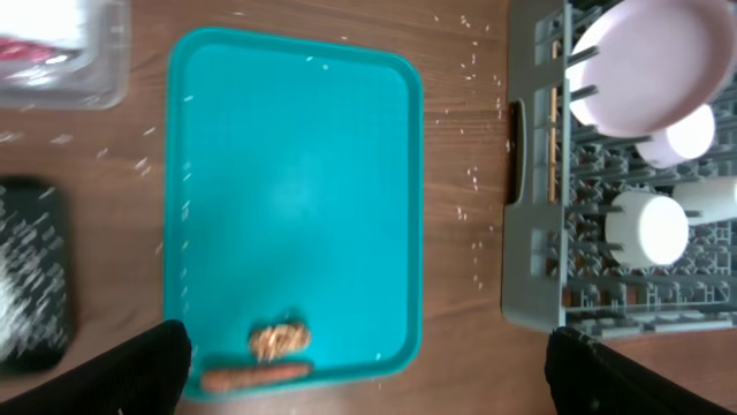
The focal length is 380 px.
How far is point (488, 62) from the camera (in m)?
0.55
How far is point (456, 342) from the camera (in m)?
0.53
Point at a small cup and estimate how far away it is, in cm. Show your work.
Position in the image: (679, 143)
Opposite edges: (648, 162), (714, 123)
Apparent span = sqrt((714 - 648)**2 + (162 - 123)**2) = 77 px
Actual span ~ 11.1 cm
Distance from the camera = focal length * actual span / apparent span = 380 * 11.1 / 77 = 54.8 cm
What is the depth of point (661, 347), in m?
0.65
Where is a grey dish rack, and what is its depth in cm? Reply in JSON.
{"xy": [628, 297], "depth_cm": 56.6}
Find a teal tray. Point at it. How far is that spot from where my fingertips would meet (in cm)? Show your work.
Where the fingertips would meet: pixel (365, 341), depth ~ 9.5 cm
Teal tray: pixel (295, 142), depth ~ 45.6 cm
Forward = object depth - fingertip depth = 45.6 - 9.5 = 36.1 cm
Right of the fingertips ~ -8.9 cm
Down from the fingertips ~ -11.4 cm
Total distance = sqrt(forward**2 + right**2 + down**2) = sqrt(36.1**2 + (-8.9)**2 + (-11.4)**2) = 38.9 cm
